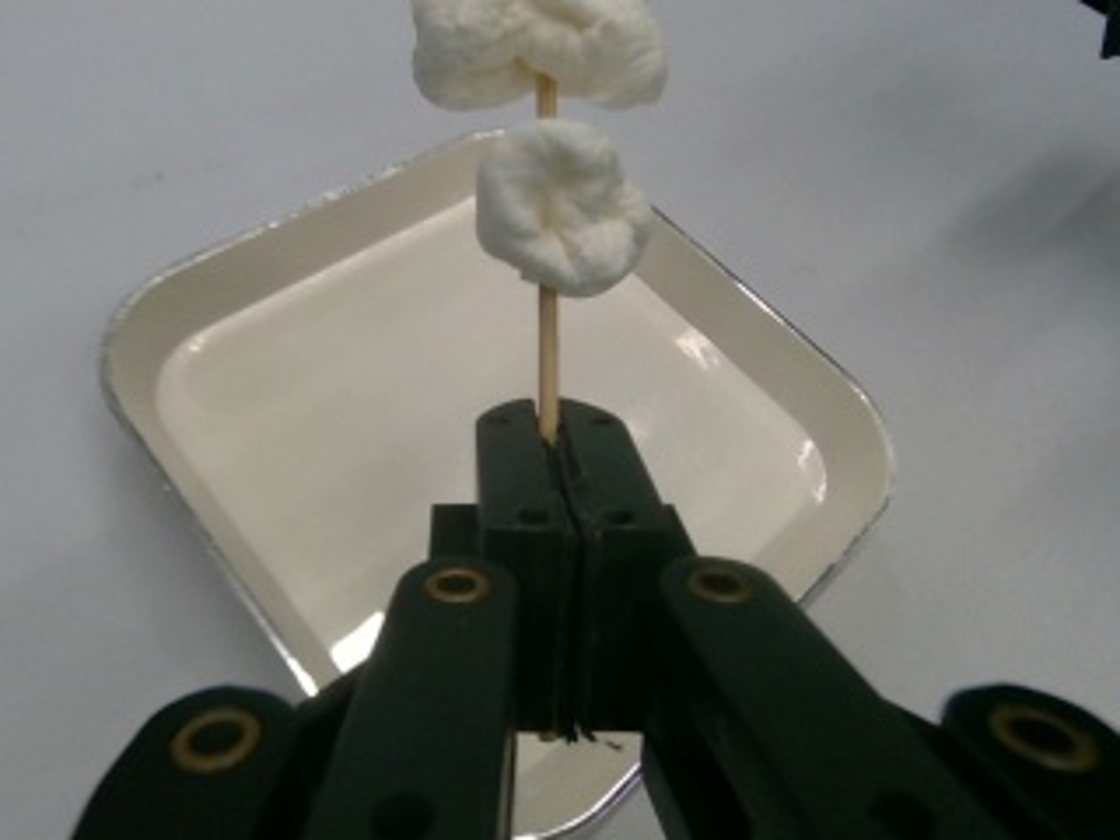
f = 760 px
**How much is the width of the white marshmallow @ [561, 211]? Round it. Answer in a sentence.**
In reality, the white marshmallow @ [561, 211] is 2 cm wide.

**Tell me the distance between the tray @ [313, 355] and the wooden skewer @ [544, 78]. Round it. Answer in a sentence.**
The 3D distance between the tray @ [313, 355] and the wooden skewer @ [544, 78] comes to 10 cm.

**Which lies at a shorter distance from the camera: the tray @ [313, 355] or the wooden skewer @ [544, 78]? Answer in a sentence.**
Measured from the camera, the closer of the tray @ [313, 355] and the wooden skewer @ [544, 78] is the wooden skewer.

